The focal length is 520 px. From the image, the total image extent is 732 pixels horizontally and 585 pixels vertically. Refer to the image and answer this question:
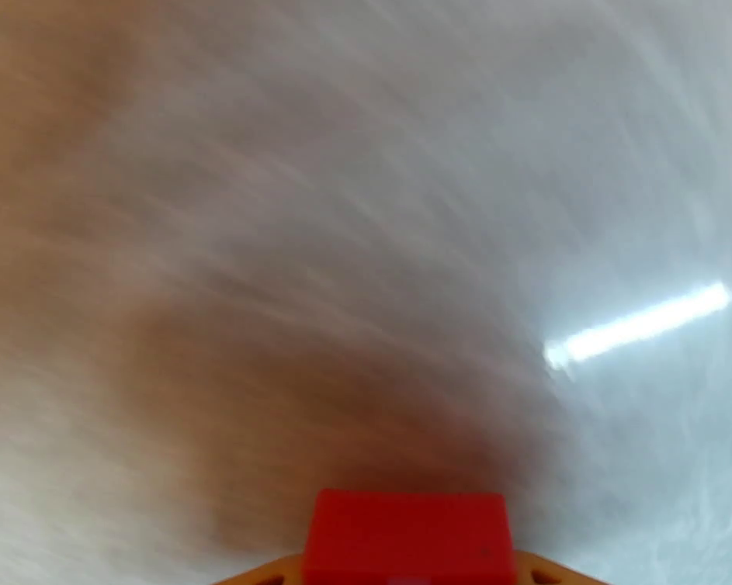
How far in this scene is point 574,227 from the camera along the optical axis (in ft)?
0.253

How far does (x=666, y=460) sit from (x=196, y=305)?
0.093 m

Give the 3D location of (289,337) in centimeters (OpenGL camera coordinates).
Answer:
(-1.3, -0.7, -8.6)

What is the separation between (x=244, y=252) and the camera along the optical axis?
0.270 ft

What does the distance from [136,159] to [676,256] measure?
93 millimetres

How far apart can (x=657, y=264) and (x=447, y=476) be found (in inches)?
2.08

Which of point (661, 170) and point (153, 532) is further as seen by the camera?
point (153, 532)

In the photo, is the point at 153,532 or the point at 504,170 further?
the point at 153,532

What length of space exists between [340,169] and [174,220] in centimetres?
2.9

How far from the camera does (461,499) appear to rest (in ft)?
0.260

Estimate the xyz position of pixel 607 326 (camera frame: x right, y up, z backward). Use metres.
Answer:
(0.040, -0.005, -0.081)

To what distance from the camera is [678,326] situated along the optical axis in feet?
0.260

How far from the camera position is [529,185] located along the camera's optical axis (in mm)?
76

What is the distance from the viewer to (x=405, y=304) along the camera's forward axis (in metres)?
0.083

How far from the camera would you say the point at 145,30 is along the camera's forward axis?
0.073m

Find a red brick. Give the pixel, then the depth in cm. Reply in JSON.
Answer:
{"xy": [405, 555], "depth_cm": 6.9}

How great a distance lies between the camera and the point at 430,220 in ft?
0.258
